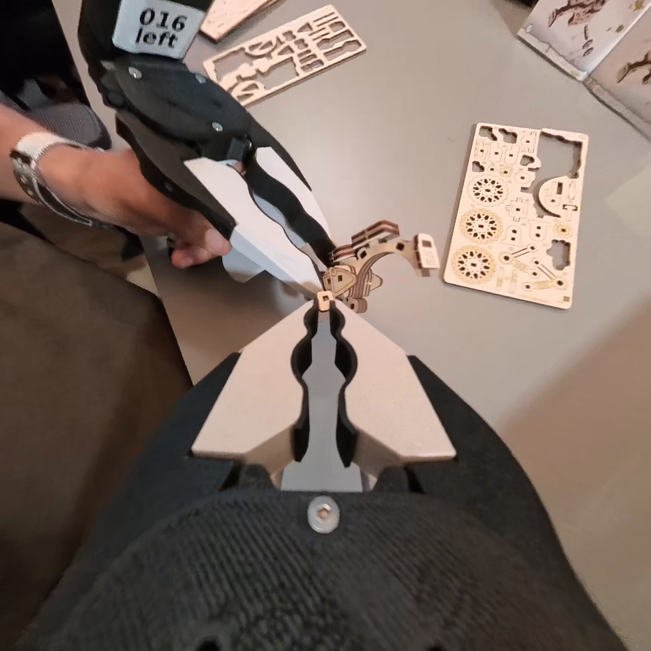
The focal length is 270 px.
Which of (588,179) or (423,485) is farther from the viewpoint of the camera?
(588,179)

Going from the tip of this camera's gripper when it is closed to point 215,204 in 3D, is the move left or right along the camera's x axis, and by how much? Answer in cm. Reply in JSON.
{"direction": "left", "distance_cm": 5.6}

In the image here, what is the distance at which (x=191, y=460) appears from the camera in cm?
6.2

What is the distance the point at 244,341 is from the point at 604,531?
0.869 ft

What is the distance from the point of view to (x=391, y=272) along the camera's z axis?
0.740 feet

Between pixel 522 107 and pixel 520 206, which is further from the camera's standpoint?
pixel 522 107

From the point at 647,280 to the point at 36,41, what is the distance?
133.1 centimetres

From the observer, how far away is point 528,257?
0.214m

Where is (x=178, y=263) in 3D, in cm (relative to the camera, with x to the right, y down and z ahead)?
(-10.2, -4.3, 18.9)

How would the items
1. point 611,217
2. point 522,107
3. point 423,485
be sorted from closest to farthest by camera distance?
1. point 423,485
2. point 611,217
3. point 522,107

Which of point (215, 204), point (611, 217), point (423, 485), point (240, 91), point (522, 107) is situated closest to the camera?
point (423, 485)

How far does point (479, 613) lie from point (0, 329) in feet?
0.888

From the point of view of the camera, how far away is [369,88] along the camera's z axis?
0.283 m

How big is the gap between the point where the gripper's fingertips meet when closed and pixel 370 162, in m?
0.179

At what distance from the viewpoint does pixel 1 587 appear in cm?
13.5

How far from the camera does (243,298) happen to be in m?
0.233

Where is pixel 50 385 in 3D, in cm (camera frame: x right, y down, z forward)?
(-18.4, 4.0, 18.2)

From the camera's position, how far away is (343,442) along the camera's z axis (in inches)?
3.05

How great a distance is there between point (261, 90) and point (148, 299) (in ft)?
0.822

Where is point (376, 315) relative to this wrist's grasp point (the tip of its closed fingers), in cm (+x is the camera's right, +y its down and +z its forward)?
(4.1, 0.6, 6.4)

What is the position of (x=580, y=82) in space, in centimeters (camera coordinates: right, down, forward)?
(23.9, -22.8, 25.7)

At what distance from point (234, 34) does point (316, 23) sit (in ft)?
0.327

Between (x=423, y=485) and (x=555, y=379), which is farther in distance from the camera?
(x=555, y=379)

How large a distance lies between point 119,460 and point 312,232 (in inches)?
8.24

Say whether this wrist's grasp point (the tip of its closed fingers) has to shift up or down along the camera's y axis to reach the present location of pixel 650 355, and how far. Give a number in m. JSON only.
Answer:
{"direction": "down", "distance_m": 0.035}

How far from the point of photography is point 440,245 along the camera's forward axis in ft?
0.746

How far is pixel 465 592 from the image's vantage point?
41mm
